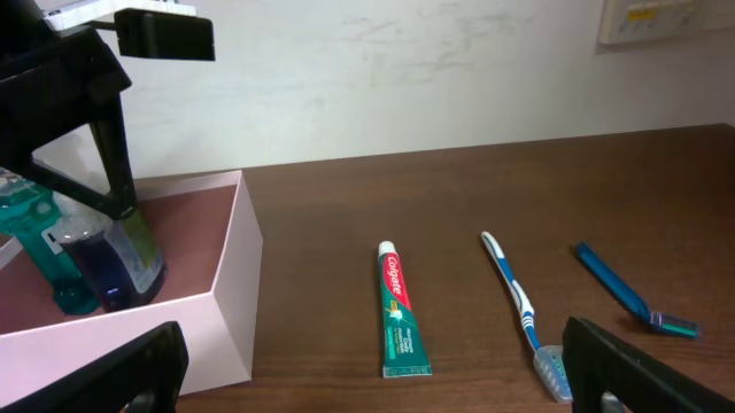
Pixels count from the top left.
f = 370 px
### Suppose a sheet of paper hides the photo's left half. Would most of the teal mouthwash bottle at (29, 211) be hidden?
yes

### Mirror this picture across its vertical midline: is the teal mouthwash bottle at (29, 211) now left or right of centre?
right

